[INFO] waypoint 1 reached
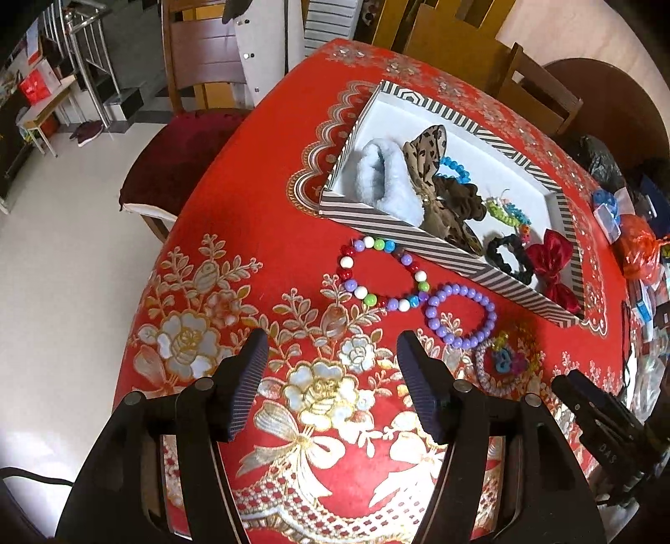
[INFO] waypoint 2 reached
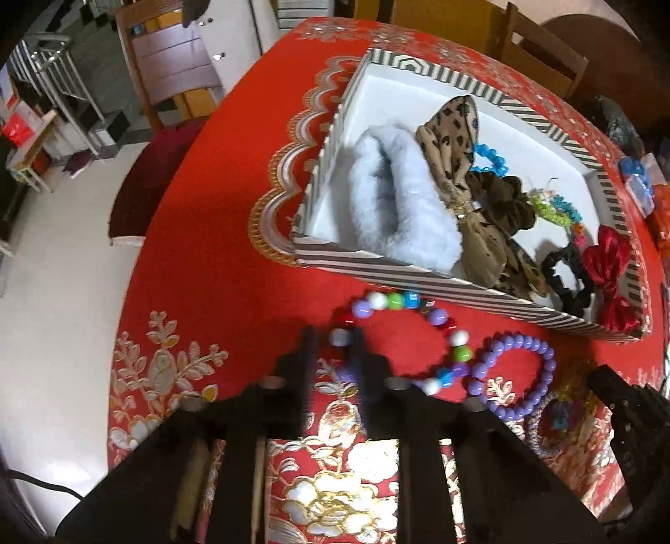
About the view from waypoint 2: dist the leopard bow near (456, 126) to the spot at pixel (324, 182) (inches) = 3.6
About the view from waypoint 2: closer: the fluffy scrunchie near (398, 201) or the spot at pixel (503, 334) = fluffy scrunchie near (398, 201)
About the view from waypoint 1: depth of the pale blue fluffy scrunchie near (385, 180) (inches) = 7.3
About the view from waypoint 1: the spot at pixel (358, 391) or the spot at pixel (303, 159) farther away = spot at pixel (303, 159)
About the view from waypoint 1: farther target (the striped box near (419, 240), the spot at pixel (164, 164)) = spot at pixel (164, 164)
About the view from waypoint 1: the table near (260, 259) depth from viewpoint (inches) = 7.6
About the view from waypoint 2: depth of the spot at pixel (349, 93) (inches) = 5.9
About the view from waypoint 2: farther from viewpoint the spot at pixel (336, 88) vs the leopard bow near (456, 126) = spot at pixel (336, 88)
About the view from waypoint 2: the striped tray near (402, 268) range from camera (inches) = 4.2
